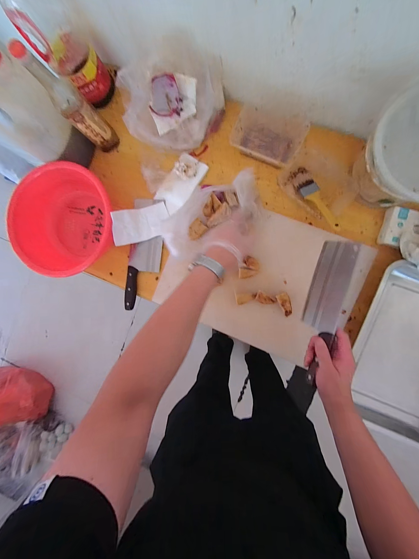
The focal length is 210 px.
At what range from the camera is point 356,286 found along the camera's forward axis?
21.03 inches

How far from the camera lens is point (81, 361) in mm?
1607

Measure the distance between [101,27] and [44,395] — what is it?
5.794ft

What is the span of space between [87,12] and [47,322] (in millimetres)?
1598

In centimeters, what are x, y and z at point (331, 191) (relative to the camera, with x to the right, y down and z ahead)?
(31.0, -22.4, 53.5)

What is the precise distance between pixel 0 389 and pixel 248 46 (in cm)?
188.8

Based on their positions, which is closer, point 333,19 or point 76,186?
point 333,19

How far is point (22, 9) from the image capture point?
0.411m

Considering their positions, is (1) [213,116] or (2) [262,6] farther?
(1) [213,116]

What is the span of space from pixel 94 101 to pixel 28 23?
0.164 meters

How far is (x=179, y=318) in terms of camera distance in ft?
1.145

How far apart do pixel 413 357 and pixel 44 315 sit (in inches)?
74.06

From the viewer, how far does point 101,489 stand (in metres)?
0.189

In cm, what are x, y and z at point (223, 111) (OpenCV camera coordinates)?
(3.6, -44.4, 55.3)

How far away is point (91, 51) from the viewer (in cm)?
52.1

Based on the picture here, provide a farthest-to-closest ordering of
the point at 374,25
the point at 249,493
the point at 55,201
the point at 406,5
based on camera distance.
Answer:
the point at 55,201
the point at 249,493
the point at 374,25
the point at 406,5

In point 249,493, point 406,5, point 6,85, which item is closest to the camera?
point 406,5

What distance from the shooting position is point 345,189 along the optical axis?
0.521 metres

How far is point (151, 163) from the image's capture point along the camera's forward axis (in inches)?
24.22

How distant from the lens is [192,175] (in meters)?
0.578

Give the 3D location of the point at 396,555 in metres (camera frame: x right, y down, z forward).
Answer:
(0.244, 0.359, 0.285)

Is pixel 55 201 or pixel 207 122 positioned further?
pixel 55 201

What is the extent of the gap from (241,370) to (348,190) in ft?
3.664
